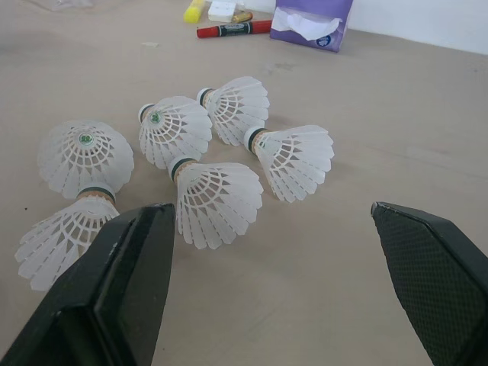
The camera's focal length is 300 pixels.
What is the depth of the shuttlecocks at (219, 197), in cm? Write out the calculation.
Physical span ≈ 5.6 cm
Opposite edges: (219, 163), (219, 245)
Span in pixels = 245 − 163 = 82 px
Distance from the camera = focal length × physical span / span in pixels = 300 × 5.6 / 82 = 20.5 cm
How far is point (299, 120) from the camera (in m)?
0.320
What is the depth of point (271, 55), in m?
0.458
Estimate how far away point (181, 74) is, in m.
0.382
